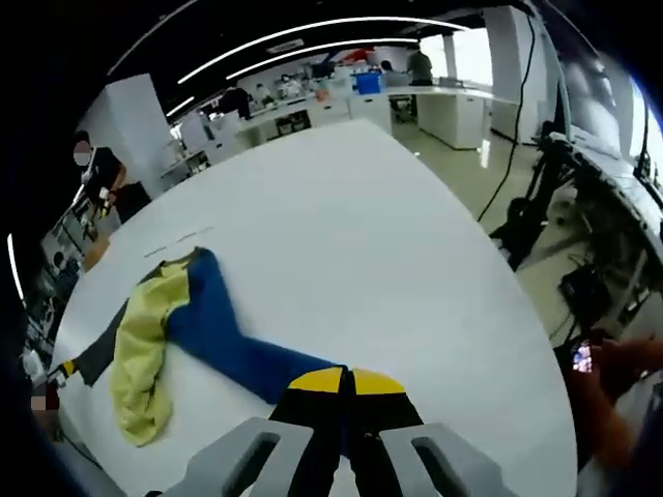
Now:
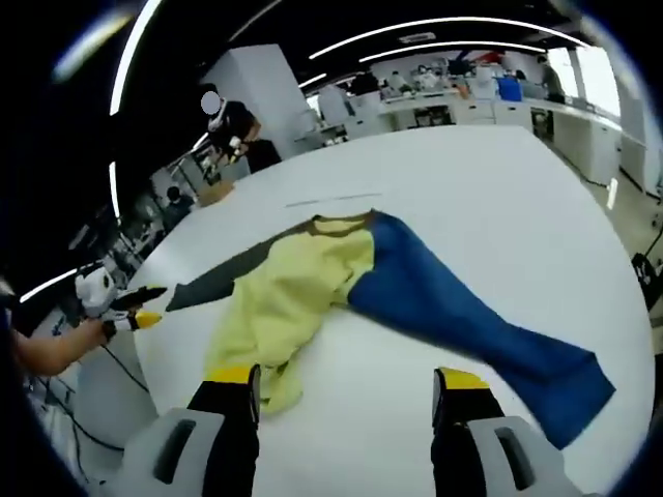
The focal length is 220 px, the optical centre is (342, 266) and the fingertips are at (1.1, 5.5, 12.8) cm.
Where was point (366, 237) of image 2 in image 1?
[183, 274]
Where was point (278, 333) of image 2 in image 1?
[139, 366]
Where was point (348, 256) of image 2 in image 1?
[171, 294]
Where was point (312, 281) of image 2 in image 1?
[145, 318]
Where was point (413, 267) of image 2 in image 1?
[217, 298]
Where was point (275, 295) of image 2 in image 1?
[127, 337]
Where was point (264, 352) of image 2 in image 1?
[136, 383]
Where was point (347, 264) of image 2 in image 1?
[171, 301]
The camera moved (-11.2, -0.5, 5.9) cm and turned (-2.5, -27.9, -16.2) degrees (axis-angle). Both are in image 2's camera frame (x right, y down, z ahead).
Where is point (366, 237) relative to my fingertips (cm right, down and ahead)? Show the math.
Match in image 1: (183, 274)
Lens distortion: too large to triangulate
Depth by eye ≈ 28.7 cm
Right of the camera = (x − centre x) × depth / focal length = (366 − 342) × 28.7 / 220 = 3.1 cm
Down from the camera = (y − centre y) × depth / focal length = (237 − 266) × 28.7 / 220 = -3.8 cm
From the fingertips = (right, down, depth) − fingertips = (3.1, -3.8, 28.7) − (1.1, 5.5, 12.8) = (2.0, -9.3, 15.9) cm
Would closing now pinch that exact spot? no
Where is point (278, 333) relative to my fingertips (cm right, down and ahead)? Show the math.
Match in image 1: (139, 366)
Lens distortion: too large to triangulate
Depth by eye ≈ 21.1 cm
Right of the camera ≈ -6.6 cm
Down from the camera ≈ 6.9 cm
From the fingertips = (right, down, depth) − fingertips = (-6.6, 6.9, 21.1) − (1.1, 5.5, 12.8) = (-7.7, 1.4, 8.3) cm
Would closing now pinch that exact spot? no
